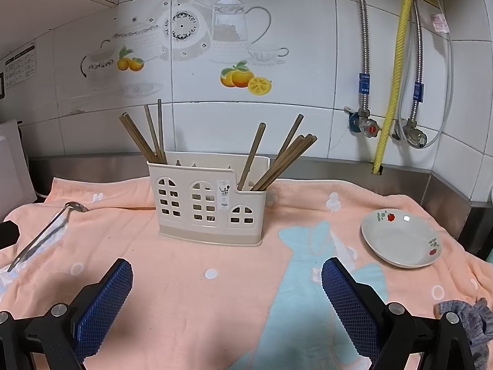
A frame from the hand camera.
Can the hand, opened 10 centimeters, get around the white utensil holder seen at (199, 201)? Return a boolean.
False
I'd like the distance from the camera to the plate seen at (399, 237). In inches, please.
Approximately 14.8 inches
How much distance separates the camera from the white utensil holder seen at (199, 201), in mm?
Approximately 369 millimeters
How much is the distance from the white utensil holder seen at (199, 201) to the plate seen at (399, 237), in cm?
Approximately 39.9 centimeters
